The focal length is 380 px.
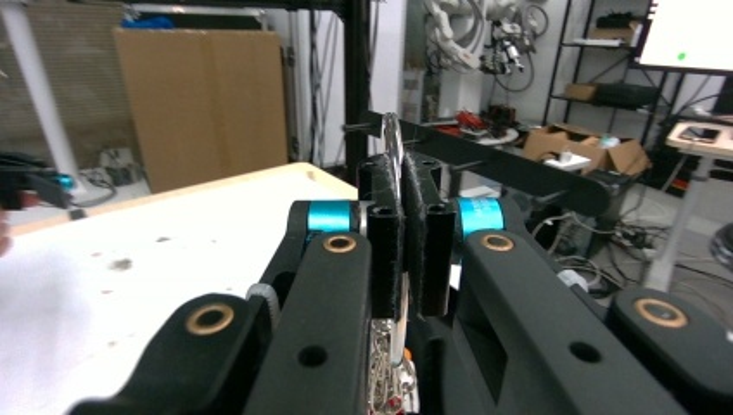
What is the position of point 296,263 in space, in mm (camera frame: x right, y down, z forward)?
(-15, 12, 80)

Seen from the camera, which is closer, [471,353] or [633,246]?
[471,353]

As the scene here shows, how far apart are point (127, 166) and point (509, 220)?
7.712ft

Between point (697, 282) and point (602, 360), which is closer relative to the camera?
point (602, 360)

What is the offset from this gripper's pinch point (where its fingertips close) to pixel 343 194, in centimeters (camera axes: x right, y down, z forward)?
(-5.1, -2.9, 57.2)

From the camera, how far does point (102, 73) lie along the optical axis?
6.962 ft

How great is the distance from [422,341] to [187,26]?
2062mm

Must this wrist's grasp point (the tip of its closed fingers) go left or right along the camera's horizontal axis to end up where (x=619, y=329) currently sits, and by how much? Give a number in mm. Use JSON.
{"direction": "right", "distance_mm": 31}

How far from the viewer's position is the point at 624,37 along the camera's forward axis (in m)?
2.564

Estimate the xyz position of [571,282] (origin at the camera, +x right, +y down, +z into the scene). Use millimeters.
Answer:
(38, 14, 70)

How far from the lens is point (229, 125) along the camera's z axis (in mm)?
1911

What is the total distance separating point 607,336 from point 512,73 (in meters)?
3.522

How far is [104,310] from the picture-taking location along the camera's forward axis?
0.394 metres

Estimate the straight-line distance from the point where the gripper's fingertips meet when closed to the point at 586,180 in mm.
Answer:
183

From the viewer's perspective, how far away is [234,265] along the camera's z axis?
47.3cm

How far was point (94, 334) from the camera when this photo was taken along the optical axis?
364 millimetres

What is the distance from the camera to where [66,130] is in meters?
2.085

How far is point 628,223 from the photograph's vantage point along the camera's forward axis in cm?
184.6

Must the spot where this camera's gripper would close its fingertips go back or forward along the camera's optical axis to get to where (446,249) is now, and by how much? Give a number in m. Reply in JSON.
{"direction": "back", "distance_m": 0.023}

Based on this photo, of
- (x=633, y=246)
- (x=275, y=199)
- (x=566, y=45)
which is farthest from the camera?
(x=566, y=45)

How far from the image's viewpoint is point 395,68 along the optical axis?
7.630ft

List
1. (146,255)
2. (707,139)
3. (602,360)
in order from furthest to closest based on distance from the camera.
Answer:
(707,139), (146,255), (602,360)

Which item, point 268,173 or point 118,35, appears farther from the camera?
point 118,35

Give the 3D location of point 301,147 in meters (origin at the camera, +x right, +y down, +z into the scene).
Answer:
(-0.363, -0.331, 2.110)

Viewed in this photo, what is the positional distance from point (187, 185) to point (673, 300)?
2.112m

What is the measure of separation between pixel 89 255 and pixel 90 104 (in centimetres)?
215.8

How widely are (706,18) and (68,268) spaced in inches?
64.37
